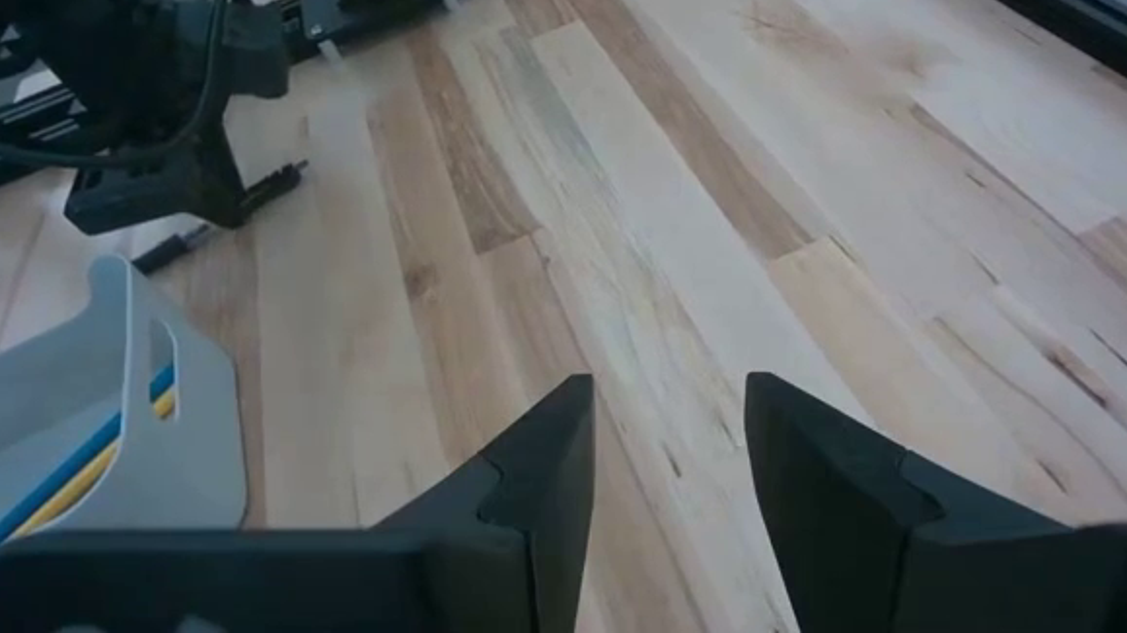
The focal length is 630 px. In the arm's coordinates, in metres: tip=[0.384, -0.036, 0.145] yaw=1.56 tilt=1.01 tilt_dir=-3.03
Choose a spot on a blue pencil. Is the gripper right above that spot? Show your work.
Blue pencil: pixel (34, 505)
Going straight down, the gripper lands at: (714, 587)
Error right in the picture ≈ -0.322 m
Error up in the picture ≈ 0.045 m
Picture right, in the arm's axes = (cos(yaw), sin(yaw)) = (cos(1.56), sin(1.56)) = (0.011, 1.000)
Picture up, in the arm's axes = (-sin(yaw), cos(yaw)) = (-1.000, 0.011)
Move = error right × picture right + error up × picture up = -0.322 × (0.011, 1.000) + 0.045 × (-1.000, 0.011) = (-0.049, -0.322) m
Target = tip + move = (0.384, -0.036) + (-0.049, -0.322) = (0.335, -0.358) m
Distance to move = √((-0.049)² + (-0.322)²) = 0.326 m
Lined up (within 0.02 m)? 0.326 ≥ 0.02, so no
